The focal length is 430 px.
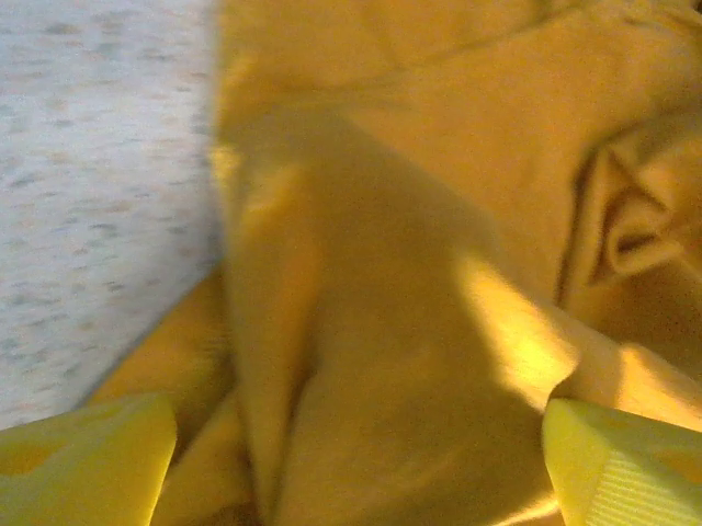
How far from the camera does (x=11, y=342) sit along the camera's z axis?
10.8cm

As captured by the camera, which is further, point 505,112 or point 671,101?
point 671,101

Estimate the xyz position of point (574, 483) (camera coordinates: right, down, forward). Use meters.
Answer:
(0.042, 0.042, 0.080)

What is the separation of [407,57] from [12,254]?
0.13 m

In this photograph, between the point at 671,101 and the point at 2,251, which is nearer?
the point at 2,251

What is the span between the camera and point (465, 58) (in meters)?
0.16

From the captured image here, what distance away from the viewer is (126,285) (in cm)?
11.7

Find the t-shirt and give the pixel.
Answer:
(417, 220)

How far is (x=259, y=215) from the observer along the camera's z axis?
0.11 m

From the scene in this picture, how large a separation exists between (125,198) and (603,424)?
0.12 meters

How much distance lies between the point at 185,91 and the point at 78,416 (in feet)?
0.28

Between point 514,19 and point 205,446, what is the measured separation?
0.617 ft

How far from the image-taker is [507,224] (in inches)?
6.83

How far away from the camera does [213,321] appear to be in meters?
0.13

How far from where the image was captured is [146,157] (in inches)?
4.58

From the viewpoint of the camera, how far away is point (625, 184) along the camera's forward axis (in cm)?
19.5

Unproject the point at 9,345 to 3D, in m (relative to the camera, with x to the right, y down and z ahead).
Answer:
(-0.087, 0.021, 0.108)

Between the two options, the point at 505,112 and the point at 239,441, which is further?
the point at 505,112
